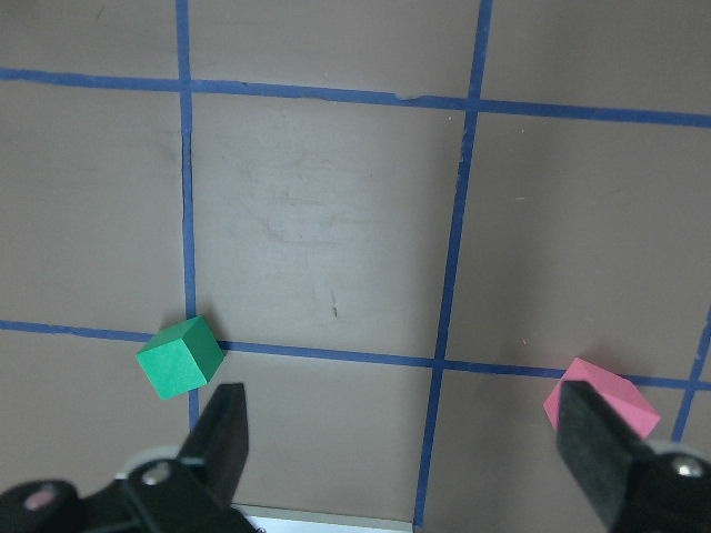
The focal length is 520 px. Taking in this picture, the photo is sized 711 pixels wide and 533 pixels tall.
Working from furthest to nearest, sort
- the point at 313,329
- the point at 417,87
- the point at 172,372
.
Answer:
the point at 313,329, the point at 172,372, the point at 417,87

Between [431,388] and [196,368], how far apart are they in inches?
8.79

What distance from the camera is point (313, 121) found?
1.449ft

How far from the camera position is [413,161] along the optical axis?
447 millimetres

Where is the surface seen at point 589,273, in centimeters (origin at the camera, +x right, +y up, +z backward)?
(20.2, -0.8, -46.7)

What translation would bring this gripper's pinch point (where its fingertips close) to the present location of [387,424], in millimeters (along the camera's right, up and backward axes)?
(11, -124, -368)

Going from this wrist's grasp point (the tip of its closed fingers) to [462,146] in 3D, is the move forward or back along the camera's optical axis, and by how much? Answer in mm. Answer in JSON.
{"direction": "forward", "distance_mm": 281}

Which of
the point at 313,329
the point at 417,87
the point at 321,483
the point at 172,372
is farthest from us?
the point at 321,483

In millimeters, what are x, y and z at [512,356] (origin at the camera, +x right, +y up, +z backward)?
(141, -88, -496)

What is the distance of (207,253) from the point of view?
48.3cm

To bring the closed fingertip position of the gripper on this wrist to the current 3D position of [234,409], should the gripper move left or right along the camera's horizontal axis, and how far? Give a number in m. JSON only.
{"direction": "left", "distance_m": 0.044}

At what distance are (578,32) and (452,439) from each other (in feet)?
1.27

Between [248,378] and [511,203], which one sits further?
[248,378]

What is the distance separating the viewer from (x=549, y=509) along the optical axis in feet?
1.79

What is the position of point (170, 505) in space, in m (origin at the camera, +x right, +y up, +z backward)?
(-0.033, -0.041, -0.089)

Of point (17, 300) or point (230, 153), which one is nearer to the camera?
point (230, 153)

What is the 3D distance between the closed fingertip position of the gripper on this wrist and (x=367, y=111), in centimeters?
32.4

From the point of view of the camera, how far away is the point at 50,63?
44.0 cm

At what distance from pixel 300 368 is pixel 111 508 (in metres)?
0.42

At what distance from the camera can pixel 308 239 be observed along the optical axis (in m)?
0.47

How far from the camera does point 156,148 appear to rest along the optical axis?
1.496 ft

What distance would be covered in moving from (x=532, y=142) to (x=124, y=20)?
0.35m

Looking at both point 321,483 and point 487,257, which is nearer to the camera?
point 487,257

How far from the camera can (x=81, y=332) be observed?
516 mm

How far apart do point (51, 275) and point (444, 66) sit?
0.41 meters

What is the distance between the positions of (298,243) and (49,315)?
26.3 centimetres

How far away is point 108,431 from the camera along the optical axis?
55.0cm
